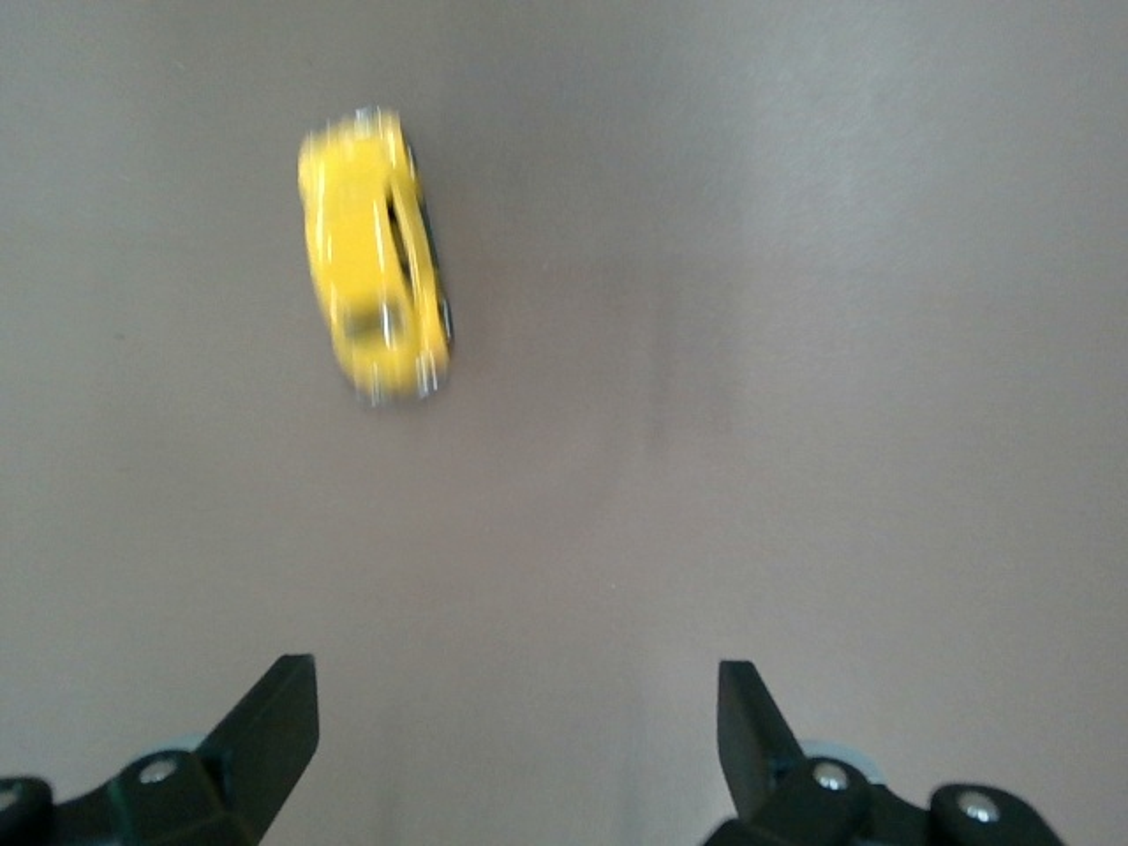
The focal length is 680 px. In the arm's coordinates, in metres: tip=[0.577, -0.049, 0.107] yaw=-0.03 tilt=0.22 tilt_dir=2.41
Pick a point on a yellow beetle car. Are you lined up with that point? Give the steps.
Yellow beetle car: pixel (374, 268)
Going straight down, the gripper lands at: (587, 580)
Error right in the image ≈ -0.067 m
Error up in the image ≈ 0.117 m
Image right, in the arm's axes = (cos(yaw), sin(yaw)) = (cos(-0.03), sin(-0.03)) = (1.000, -0.030)
Image up, in the arm's axes = (-sin(yaw), cos(yaw)) = (0.030, 1.000)
Move = error right · image right + error up · image up = -0.067 · (1.000, -0.030) + 0.117 · (0.030, 1.000) = (-0.063, 0.119) m
Target = tip + move = (0.577, -0.049) + (-0.063, 0.119) = (0.514, 0.070) m
Length of the move = √((-0.063)² + 0.119²) = 0.135 m
Lined up (within 0.02 m)? 0.135 ≥ 0.02, so no
